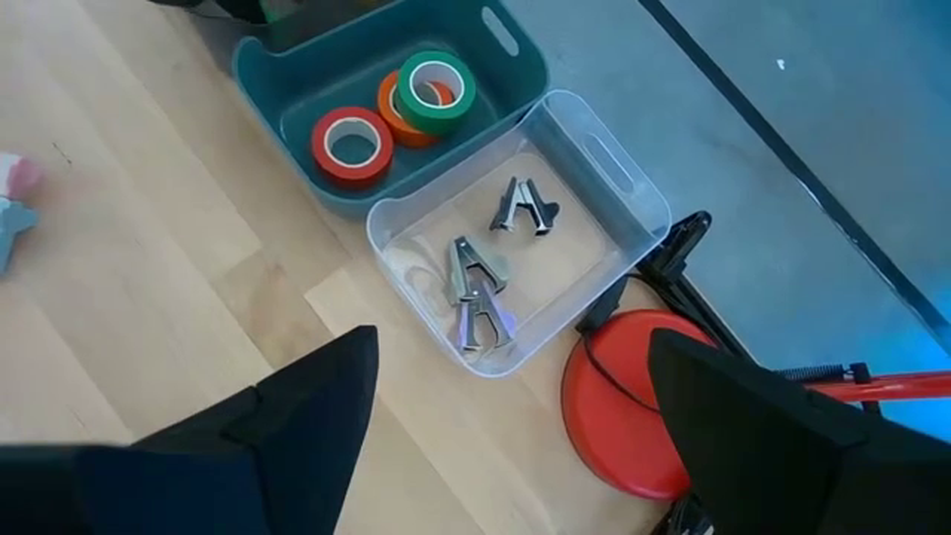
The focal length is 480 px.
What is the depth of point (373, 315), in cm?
37.2
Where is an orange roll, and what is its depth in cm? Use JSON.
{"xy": [410, 138], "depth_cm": 39.8}
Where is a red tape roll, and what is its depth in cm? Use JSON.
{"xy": [348, 121], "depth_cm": 37.9}
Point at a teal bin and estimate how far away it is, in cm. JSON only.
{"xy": [312, 79], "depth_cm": 39.0}
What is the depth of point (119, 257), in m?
0.34
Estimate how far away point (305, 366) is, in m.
0.08
